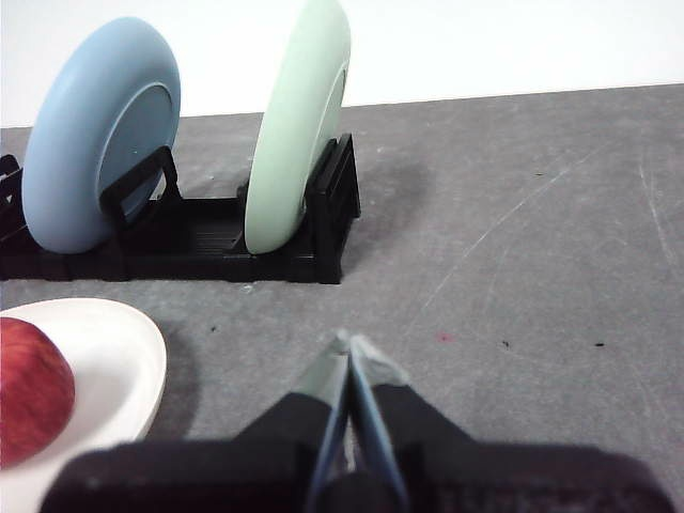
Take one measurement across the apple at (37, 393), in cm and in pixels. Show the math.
Physical span ≈ 6.3 cm
Edges: (37, 328), (37, 452)
Span in the image = 452 − 328 = 124 px
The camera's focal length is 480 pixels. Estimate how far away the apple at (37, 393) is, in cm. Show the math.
Distance = focal length × physical span / span in the image = 480 × 6.3 / 124 = 24.4 cm
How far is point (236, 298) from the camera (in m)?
0.365
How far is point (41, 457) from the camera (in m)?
0.259
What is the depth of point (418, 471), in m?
0.061
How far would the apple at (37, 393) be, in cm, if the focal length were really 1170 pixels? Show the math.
Distance = focal length × physical span / span in the image = 1170 × 6.3 / 124 = 59.4 cm
